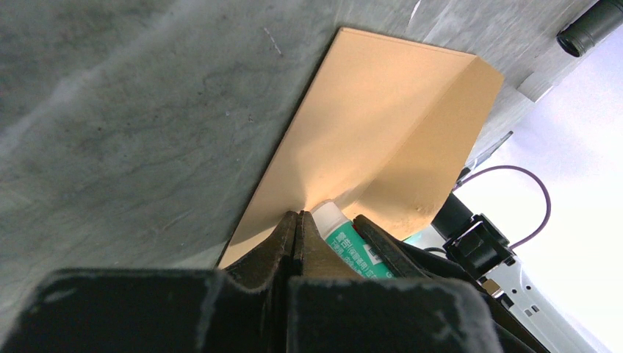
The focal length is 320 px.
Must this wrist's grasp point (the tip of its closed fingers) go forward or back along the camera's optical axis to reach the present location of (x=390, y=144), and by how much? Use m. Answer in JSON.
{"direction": "forward", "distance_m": 0.021}

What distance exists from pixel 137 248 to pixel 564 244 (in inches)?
33.62

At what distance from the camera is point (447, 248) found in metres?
0.510

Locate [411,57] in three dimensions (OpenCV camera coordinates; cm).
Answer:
(3.5, -4.2, 10.9)

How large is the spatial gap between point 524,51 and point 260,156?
20.6cm

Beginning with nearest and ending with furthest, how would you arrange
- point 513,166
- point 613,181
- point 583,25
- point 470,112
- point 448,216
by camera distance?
point 470,112 < point 583,25 < point 448,216 < point 613,181 < point 513,166

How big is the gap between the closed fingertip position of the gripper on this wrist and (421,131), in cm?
8.8

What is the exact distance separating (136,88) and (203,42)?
1.4 cm

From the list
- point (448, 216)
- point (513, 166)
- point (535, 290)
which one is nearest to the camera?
point (535, 290)

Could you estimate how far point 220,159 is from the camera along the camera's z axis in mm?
84

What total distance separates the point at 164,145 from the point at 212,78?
0.018m

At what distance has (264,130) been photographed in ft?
0.286

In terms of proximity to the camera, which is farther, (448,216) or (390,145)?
(448,216)

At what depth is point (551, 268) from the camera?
72.1 cm

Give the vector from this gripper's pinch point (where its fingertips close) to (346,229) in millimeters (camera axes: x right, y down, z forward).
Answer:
(24, 8, 10)

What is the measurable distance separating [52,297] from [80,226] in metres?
0.043

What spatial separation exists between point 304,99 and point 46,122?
57 millimetres

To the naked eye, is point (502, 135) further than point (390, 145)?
Yes

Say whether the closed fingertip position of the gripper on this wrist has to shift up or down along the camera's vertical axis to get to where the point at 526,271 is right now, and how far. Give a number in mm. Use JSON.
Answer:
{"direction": "down", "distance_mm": 117}

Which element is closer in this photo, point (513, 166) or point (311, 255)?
point (311, 255)

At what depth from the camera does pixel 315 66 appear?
0.263 ft

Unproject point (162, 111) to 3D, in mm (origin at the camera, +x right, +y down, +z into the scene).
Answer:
(-29, -13, 61)

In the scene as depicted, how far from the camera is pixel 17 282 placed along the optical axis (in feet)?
0.230

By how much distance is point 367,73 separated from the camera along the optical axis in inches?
3.86

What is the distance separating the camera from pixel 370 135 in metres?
0.142

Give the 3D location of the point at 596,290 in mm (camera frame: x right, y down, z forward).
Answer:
(609, 239, 668)

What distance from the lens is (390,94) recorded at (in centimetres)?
12.1
